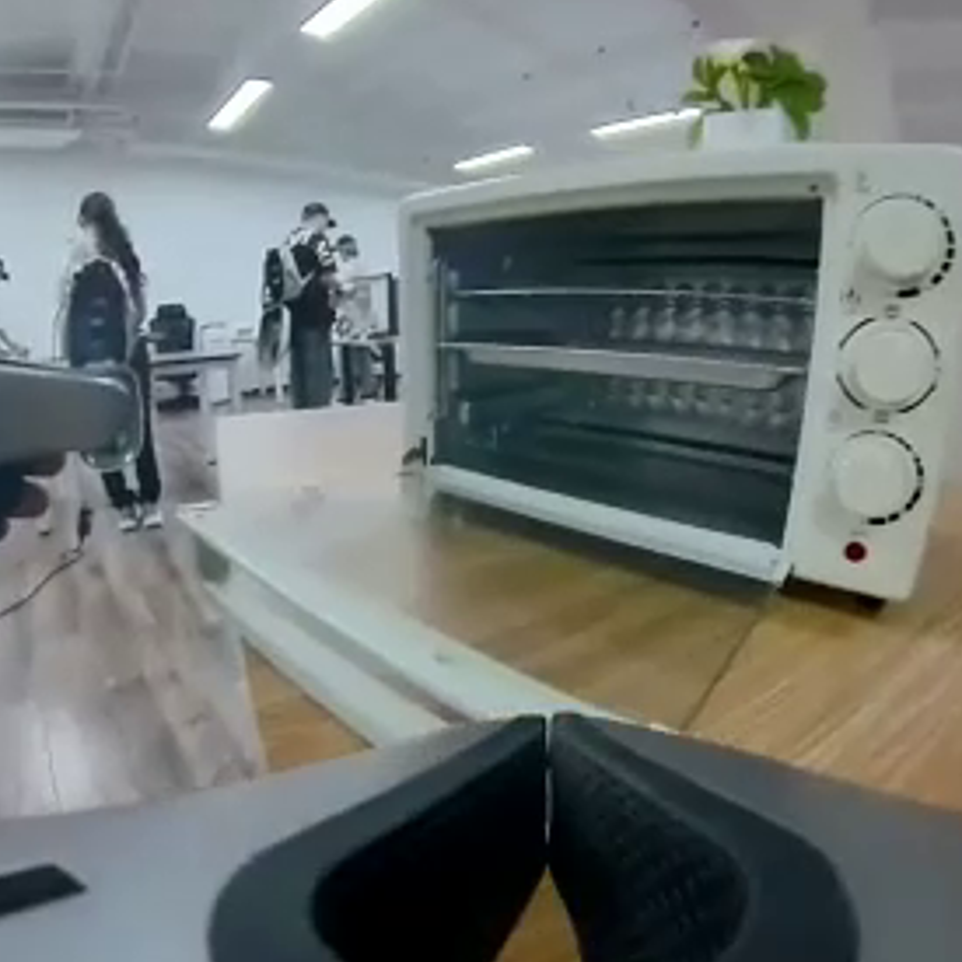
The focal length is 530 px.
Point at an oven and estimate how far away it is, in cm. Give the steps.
Location: (694, 369)
Endpoints: (652, 554), (697, 143)
Span in the image = sqrt((697 - 652)^2 + (554 - 143)^2) = 413 px
Actual span ≈ 26.1 cm
Distance from the camera = focal length * actual span / span in the image = 530 * 26.1 / 413 = 33.5 cm
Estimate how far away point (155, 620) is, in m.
1.470
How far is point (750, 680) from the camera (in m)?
0.245
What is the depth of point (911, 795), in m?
0.169
